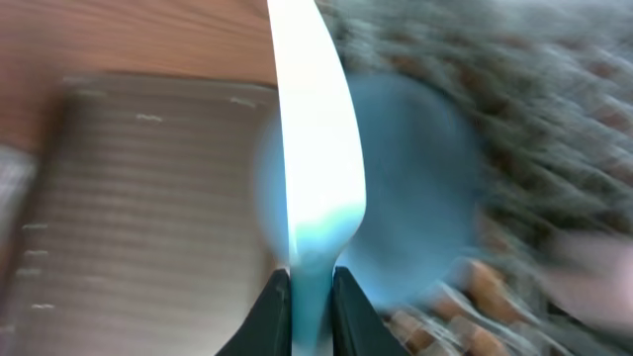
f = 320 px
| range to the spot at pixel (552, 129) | 13.0 inches |
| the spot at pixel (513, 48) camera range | 13.7 inches |
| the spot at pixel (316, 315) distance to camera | 3.5 inches |
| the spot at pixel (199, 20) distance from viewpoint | 16.3 inches |
